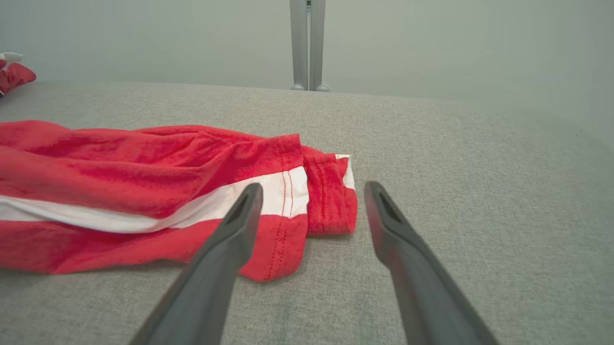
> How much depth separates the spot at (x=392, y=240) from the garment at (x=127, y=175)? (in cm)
About 8.8 centimeters
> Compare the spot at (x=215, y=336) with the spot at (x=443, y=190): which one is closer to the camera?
The spot at (x=215, y=336)
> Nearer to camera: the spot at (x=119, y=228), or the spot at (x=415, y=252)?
The spot at (x=415, y=252)
